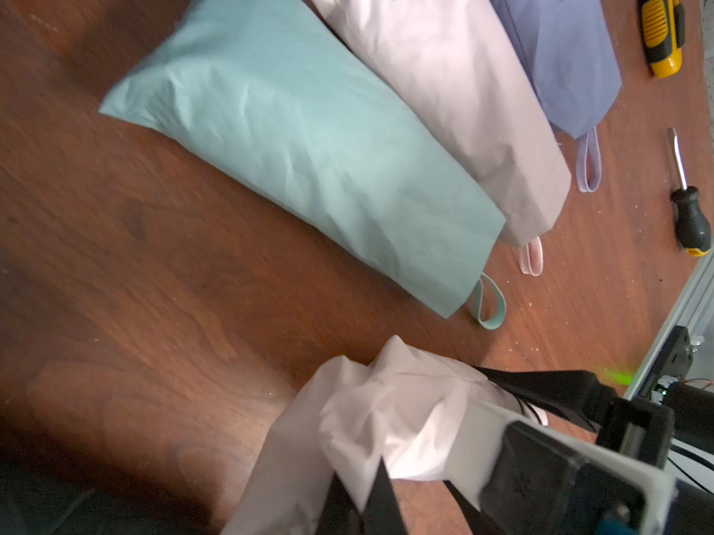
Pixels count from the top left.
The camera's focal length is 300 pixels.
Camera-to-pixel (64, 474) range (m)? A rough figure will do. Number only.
0.12
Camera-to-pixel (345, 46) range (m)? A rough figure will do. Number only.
0.13
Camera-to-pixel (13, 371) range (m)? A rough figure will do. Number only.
0.11
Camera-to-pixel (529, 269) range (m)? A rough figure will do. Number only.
0.24
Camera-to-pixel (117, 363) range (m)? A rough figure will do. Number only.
0.13
